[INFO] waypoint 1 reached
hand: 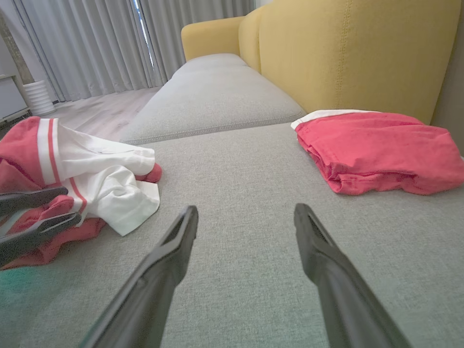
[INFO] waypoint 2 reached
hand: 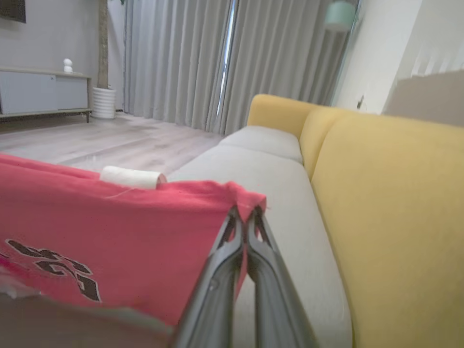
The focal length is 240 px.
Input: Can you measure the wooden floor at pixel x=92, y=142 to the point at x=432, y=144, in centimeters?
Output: 233.4 centimeters
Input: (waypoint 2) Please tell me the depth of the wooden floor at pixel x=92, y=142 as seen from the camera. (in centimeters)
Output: 212.8 centimeters
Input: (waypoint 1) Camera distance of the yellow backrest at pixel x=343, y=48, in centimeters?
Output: 54.3 centimeters
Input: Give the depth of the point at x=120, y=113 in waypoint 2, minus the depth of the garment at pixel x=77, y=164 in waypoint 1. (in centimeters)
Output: 336.0 centimeters
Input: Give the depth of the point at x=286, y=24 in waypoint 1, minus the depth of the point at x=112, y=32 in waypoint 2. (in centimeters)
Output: -233.0 centimeters
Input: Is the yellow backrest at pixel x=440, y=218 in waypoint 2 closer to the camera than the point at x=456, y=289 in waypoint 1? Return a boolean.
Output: False
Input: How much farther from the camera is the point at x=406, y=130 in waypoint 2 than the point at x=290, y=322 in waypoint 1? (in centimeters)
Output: 37.9 centimeters
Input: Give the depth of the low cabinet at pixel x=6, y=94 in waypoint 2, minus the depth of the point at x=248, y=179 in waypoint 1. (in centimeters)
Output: 154.9 centimeters
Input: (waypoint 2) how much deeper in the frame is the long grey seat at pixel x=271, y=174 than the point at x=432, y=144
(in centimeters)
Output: 53.6 centimeters
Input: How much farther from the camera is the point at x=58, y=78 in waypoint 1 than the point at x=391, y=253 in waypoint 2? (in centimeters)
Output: 304.1 centimeters
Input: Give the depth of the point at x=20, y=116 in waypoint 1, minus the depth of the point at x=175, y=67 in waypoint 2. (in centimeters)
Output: -89.5 centimeters
